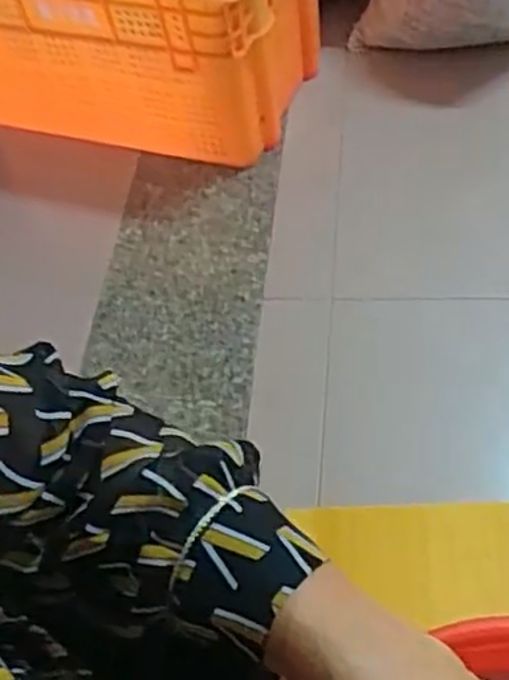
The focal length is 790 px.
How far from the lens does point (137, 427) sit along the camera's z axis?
362 millimetres

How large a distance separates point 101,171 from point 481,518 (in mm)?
1715

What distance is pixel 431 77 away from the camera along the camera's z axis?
1580mm

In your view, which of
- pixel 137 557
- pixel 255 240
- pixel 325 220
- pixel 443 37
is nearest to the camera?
pixel 137 557

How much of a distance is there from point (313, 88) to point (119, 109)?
1.550 feet

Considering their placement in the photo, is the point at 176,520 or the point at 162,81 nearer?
the point at 176,520

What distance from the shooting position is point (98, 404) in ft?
1.166

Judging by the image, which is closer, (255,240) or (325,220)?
(255,240)

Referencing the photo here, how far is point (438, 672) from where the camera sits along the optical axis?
0.287 m

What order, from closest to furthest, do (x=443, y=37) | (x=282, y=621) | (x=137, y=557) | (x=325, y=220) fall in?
(x=282, y=621) → (x=137, y=557) → (x=443, y=37) → (x=325, y=220)

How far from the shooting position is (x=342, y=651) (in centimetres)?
28.9

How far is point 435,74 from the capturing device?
1580 millimetres

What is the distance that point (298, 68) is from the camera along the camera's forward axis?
1.426 meters

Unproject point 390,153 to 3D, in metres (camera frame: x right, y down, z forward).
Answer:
(0.302, -0.408, 1.731)

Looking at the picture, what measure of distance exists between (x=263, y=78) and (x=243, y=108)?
0.106 metres

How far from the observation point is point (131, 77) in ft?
4.344

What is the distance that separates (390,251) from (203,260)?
2.440 ft

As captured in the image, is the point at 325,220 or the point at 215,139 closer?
the point at 215,139

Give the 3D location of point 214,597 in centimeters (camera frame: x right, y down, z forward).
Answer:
(-1.5, 10.3, 31.8)

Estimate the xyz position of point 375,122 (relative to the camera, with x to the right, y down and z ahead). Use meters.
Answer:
(0.262, -0.461, 1.684)

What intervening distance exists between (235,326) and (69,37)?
21.94 inches

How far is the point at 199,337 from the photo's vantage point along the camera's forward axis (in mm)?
1172

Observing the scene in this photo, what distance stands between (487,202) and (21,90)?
96.9 centimetres
